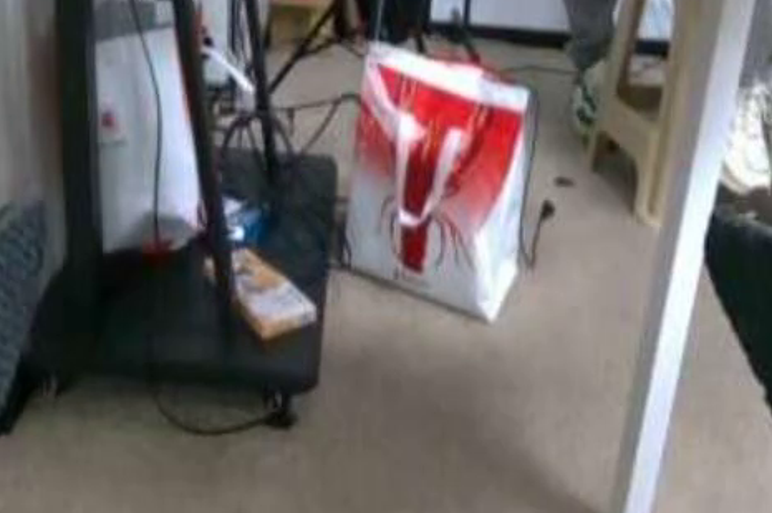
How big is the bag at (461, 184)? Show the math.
Real size ≈ 29.5 cm
Edges: (353, 172), (524, 192)
Size in pixels = √((524 − 353)² + (192 − 172)²) = 172 px
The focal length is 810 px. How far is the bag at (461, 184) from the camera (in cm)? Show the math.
Distance from the camera = focal length × real size ÷ size in pixels = 810 × 29.5 ÷ 172 = 138.9 cm
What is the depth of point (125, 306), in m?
1.187
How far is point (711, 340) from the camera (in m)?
1.353
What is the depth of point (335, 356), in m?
1.270
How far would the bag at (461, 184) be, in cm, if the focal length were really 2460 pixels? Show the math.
Distance from the camera = focal length × real size ÷ size in pixels = 2460 × 29.5 ÷ 172 = 421.9 cm
